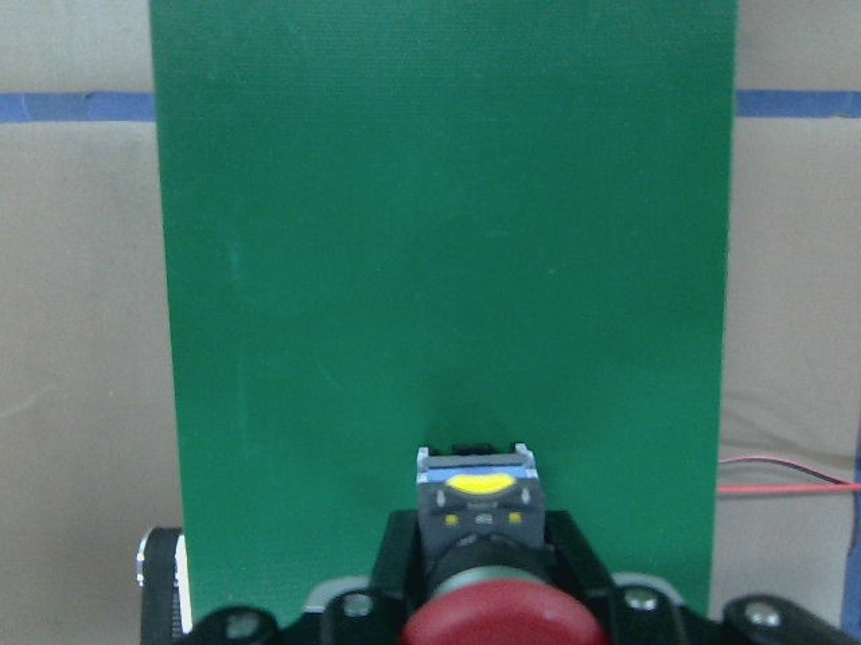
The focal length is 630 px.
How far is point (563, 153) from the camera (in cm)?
16.4
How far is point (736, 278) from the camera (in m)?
0.24
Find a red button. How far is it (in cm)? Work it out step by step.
Position in the image: (501, 621)
Endpoints: (419, 609), (587, 609)
Size in pixels = 587 - 419 = 168 px
Actual size ≈ 3.1 cm
Depth = focal length · actual size / size in pixels = 630 · 3.1 / 168 = 11.6 cm
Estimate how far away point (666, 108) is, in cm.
16.3
